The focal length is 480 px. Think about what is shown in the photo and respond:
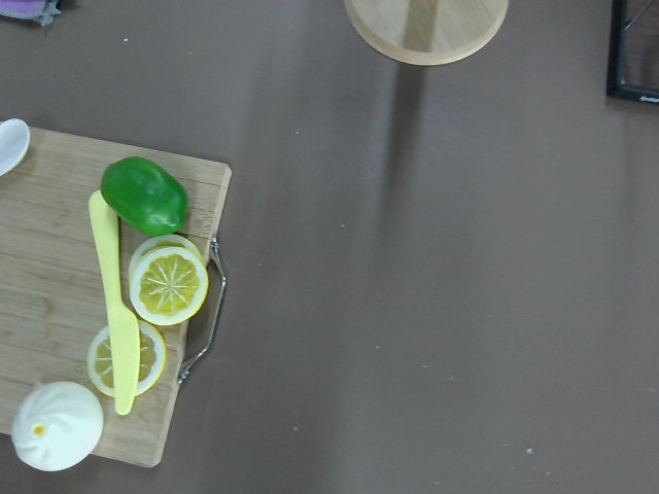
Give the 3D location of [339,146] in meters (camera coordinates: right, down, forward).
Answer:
(0.007, -0.085, 0.411)

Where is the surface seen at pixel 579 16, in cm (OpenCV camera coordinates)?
(22.8, -21.0, 43.5)

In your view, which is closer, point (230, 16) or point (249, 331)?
point (249, 331)

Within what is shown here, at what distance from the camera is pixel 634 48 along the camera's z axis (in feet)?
1.37

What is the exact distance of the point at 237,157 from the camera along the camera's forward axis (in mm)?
410

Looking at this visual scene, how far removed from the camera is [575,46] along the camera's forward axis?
0.43m

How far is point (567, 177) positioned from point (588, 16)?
15.9 cm

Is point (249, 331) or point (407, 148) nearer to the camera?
point (249, 331)

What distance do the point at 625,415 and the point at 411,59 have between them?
33.9 cm

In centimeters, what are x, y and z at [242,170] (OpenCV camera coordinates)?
(-7.6, -6.4, 40.8)

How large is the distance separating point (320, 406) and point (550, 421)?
176mm

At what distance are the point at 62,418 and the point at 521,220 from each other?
37.5 centimetres

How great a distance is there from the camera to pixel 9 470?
14.21 inches

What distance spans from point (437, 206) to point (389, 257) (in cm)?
6.0

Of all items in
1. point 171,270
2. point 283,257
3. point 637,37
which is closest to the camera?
point 171,270

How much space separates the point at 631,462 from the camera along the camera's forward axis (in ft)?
1.17

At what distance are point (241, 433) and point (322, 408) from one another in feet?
0.21

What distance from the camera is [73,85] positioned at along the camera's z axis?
42.7 centimetres

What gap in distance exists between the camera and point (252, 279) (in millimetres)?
389

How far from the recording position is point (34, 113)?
1.383 feet

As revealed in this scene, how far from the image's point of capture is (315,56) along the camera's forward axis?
42.9 cm

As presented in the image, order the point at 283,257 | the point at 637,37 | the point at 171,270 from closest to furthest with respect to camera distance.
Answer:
the point at 171,270 < the point at 283,257 < the point at 637,37
